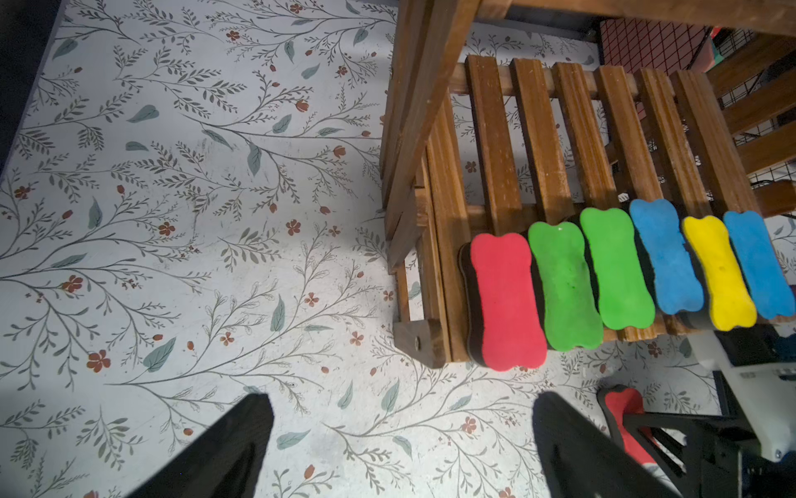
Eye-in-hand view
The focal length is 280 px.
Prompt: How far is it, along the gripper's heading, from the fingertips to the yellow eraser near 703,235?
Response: 4.1 in.

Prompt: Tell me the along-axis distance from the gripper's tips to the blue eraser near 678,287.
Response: 3.1 in.

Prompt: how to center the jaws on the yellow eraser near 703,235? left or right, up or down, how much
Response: 7.9 in right; 0.5 in up.

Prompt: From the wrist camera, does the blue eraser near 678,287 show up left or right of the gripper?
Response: Right.

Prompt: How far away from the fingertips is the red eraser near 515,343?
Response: 3.0 in.

